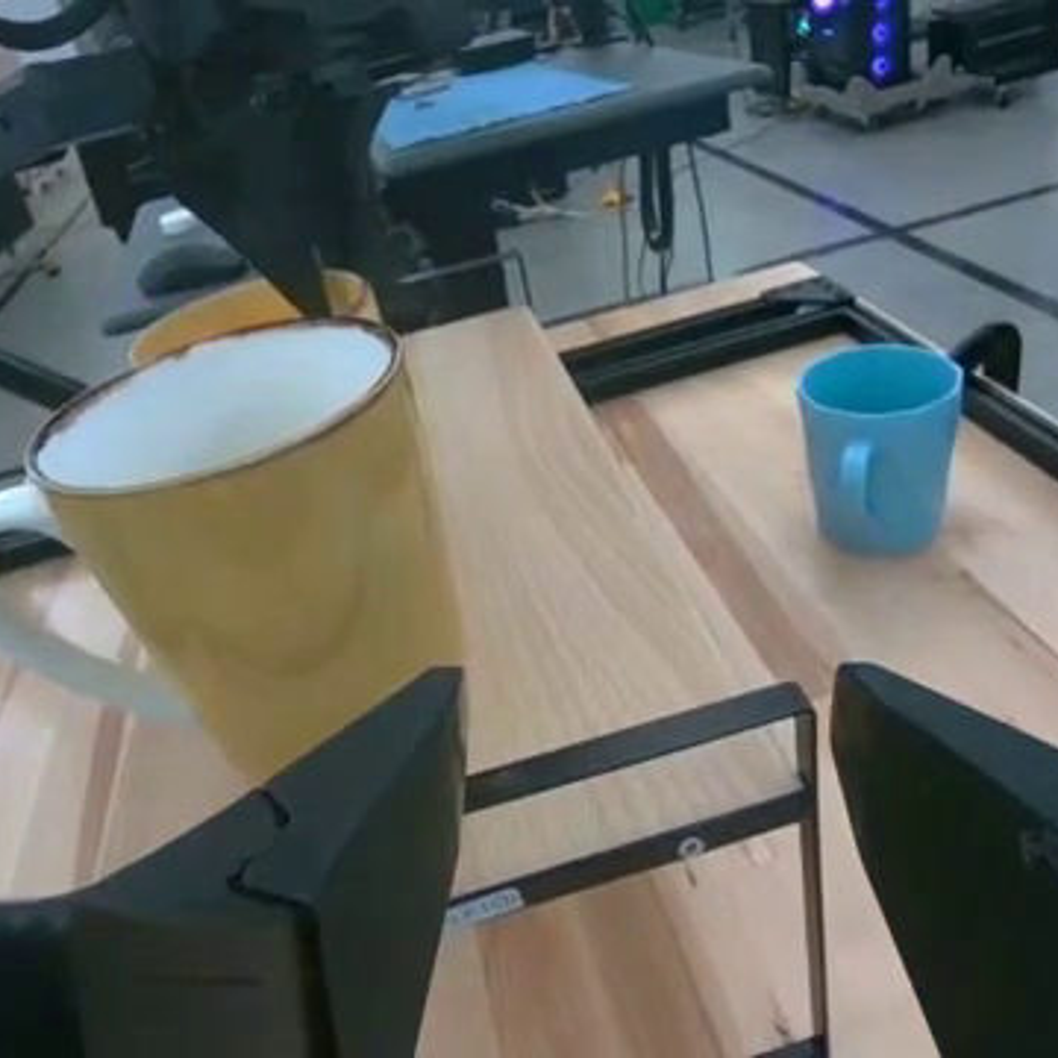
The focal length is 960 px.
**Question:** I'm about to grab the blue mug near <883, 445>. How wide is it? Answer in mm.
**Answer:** 76 mm

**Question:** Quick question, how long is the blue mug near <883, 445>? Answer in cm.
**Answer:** 12.3 cm

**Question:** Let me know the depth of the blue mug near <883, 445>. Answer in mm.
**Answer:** 504 mm

